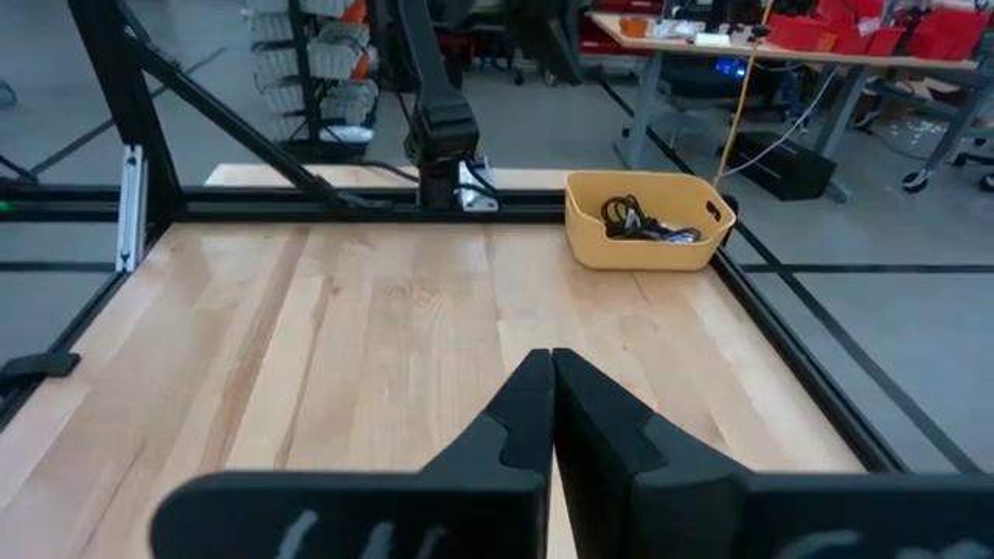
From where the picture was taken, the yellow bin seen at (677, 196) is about 70 centimeters away.
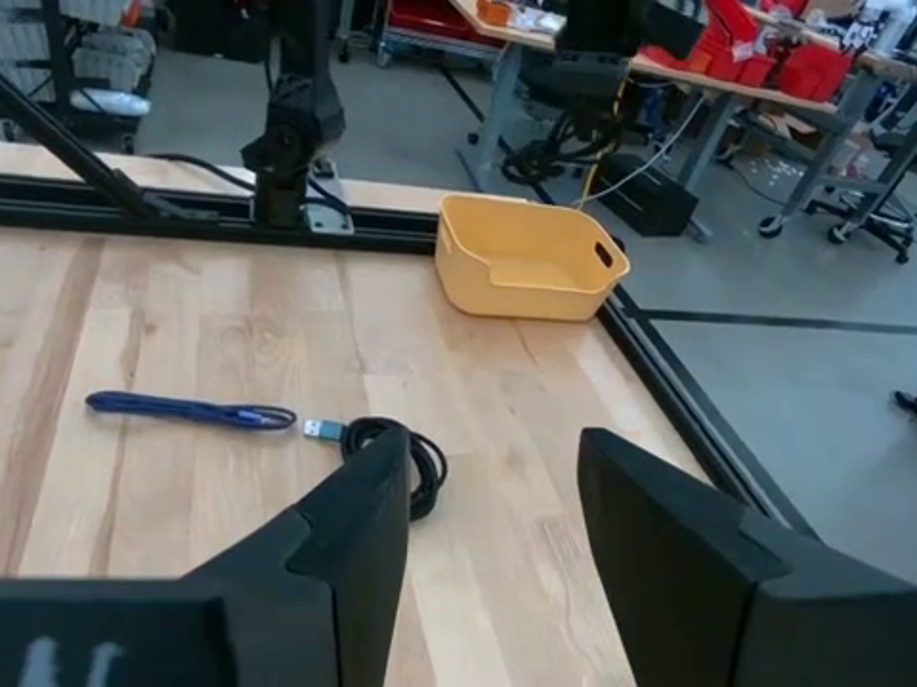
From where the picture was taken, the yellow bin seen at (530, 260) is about 76 centimeters away.
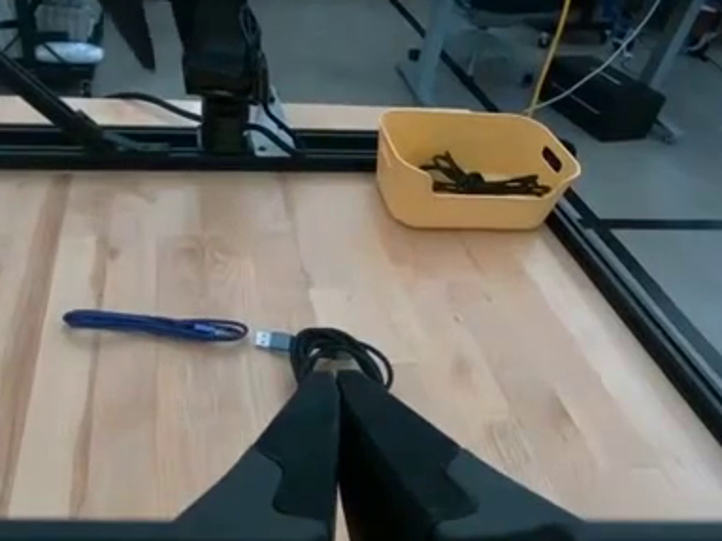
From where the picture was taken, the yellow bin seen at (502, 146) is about 72 centimeters away.
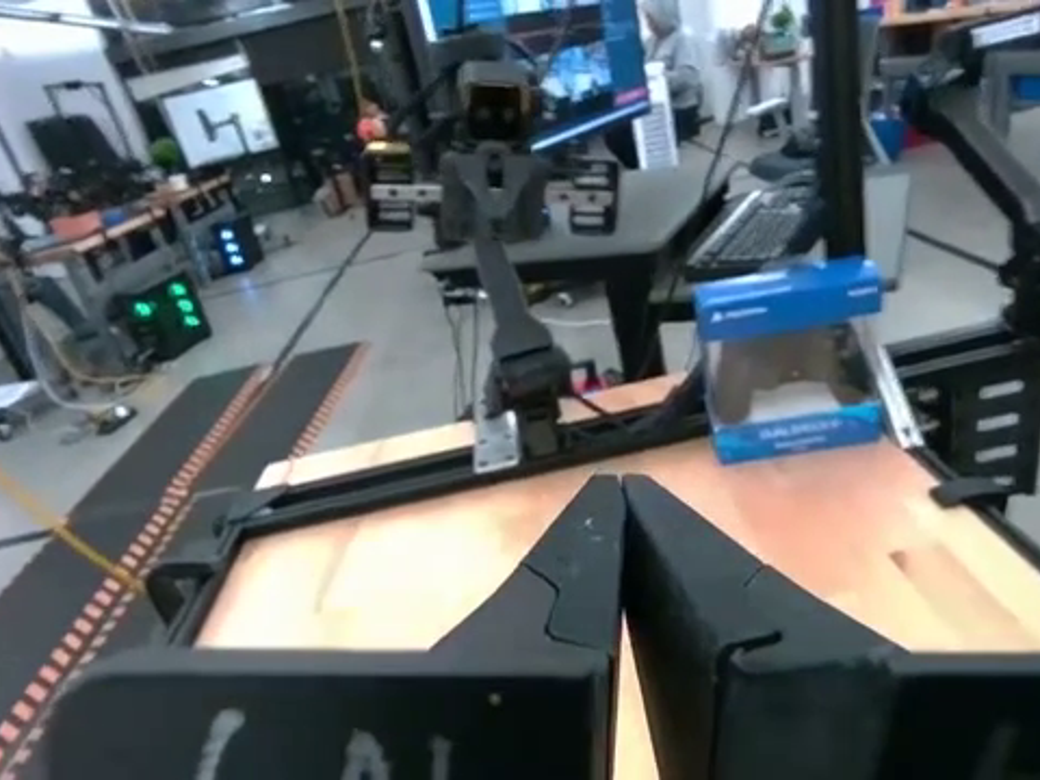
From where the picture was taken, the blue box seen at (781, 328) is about 68 centimeters away.
